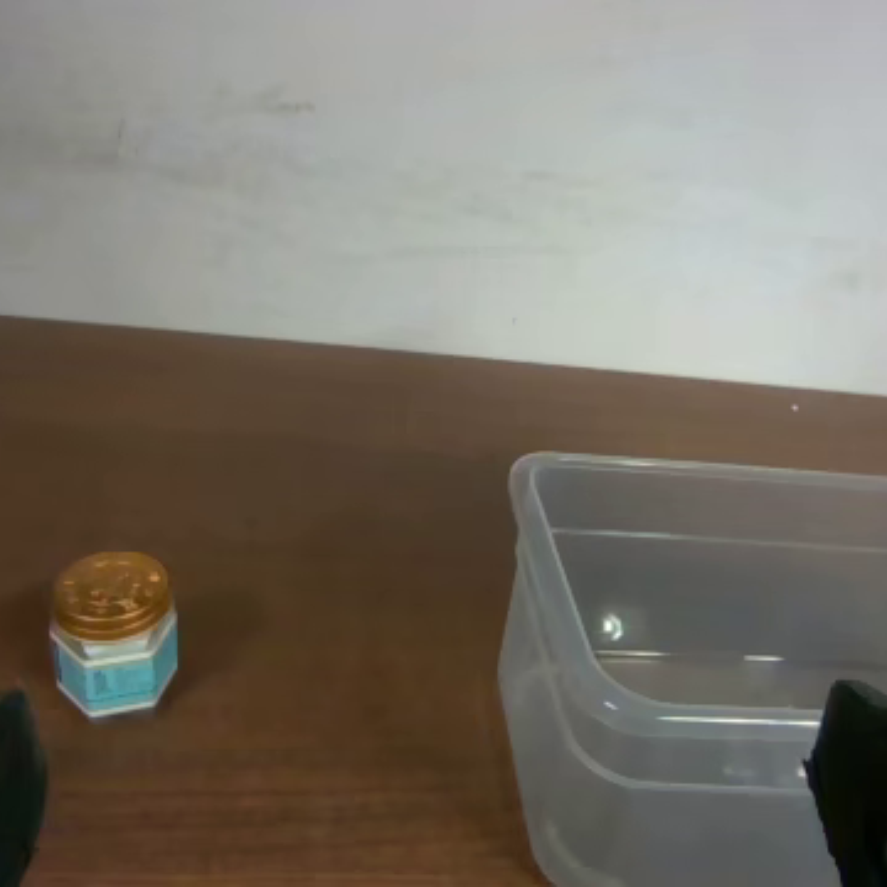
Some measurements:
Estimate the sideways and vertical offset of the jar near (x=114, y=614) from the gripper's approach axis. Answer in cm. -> left by 11.1 cm; down by 10.2 cm
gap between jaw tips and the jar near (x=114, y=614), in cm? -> 21.3 cm
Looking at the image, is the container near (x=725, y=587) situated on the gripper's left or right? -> right
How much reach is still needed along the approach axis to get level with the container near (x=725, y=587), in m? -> 0.217 m
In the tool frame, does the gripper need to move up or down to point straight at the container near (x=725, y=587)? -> down
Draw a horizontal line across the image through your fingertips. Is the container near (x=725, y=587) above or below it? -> above
